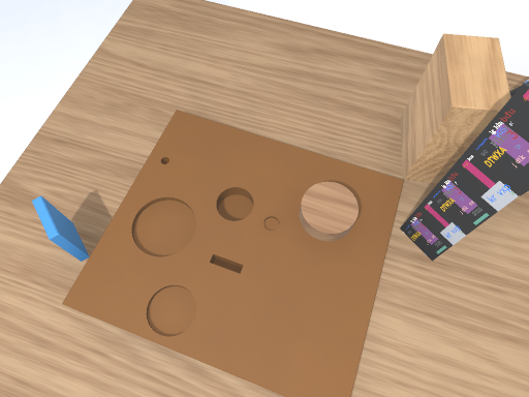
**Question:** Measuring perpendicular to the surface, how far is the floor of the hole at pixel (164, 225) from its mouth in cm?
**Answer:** 0.5

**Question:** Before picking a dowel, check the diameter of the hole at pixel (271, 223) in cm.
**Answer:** 1.2

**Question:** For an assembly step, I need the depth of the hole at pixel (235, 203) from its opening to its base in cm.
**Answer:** 1.3

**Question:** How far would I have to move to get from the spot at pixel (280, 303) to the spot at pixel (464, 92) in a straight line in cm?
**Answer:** 18.7

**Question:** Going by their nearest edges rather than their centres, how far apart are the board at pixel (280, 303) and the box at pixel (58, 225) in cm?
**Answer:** 0.7

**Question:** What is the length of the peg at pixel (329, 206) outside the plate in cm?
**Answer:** 1.6

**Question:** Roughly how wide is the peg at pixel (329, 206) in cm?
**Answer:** 4.3

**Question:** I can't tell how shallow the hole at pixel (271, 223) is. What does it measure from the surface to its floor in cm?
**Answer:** 0.3

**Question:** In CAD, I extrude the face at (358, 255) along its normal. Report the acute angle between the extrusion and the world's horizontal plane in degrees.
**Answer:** 90

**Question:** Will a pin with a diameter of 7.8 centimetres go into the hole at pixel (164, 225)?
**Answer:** Nope.

